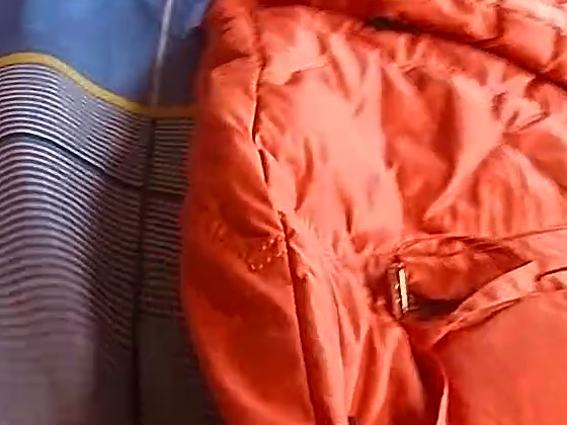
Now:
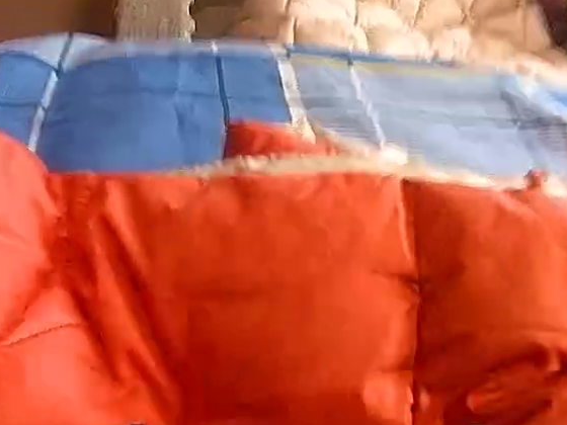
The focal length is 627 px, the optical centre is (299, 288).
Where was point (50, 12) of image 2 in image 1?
out of view
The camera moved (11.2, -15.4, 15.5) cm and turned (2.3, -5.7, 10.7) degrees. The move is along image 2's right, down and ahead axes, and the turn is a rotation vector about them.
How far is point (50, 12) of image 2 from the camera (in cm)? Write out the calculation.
In image 1: out of view, so can't triangulate
Depth by eye ≈ 115.1 cm
